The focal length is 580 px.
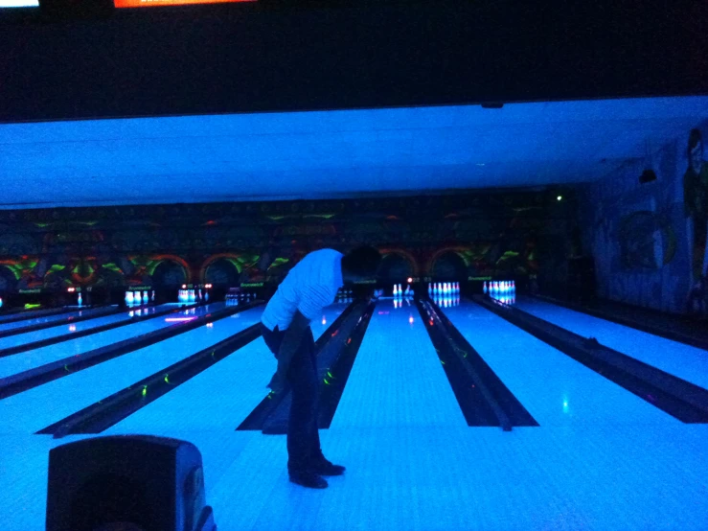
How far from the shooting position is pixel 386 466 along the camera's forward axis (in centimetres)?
252

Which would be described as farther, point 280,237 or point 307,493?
point 280,237

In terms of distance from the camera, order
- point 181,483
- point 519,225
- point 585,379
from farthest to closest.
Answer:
point 519,225 → point 585,379 → point 181,483

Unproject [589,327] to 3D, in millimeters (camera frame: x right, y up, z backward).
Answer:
(2741, -719, -6793)

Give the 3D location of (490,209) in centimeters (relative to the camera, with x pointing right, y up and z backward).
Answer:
(276, 114, -1184)

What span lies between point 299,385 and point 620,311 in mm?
7082

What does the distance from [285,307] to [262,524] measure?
30.6 inches

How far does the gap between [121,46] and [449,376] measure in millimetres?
3163

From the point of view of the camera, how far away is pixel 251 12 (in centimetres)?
219

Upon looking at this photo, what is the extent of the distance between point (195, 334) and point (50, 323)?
9.51 feet

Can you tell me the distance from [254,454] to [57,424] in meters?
1.35

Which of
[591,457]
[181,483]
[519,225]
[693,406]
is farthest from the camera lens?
[519,225]

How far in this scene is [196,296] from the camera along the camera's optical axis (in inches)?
475

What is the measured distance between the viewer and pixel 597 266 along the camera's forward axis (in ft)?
35.3

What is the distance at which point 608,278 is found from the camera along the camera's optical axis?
33.4ft

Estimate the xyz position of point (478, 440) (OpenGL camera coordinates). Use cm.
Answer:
(60, -85, -283)

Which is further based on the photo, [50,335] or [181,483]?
[50,335]

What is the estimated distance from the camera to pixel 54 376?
15.5 feet

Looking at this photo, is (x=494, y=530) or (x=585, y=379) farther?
(x=585, y=379)

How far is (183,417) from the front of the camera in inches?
133

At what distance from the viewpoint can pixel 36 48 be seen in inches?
89.4

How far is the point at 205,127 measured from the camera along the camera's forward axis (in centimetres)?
579

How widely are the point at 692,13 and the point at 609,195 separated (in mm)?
8420
